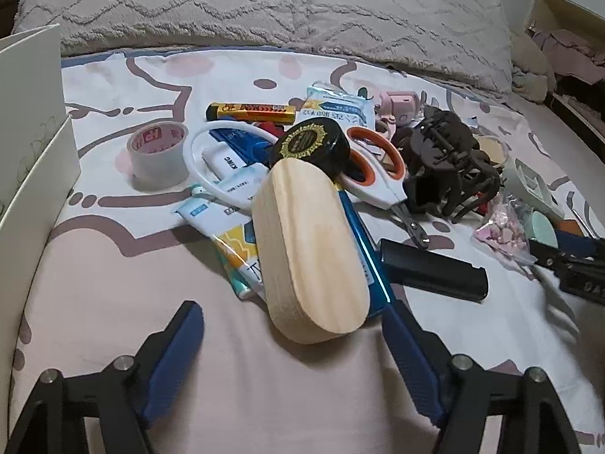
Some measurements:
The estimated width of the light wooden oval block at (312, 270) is 1.7 inches.
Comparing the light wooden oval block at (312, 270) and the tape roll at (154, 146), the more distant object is the tape roll.
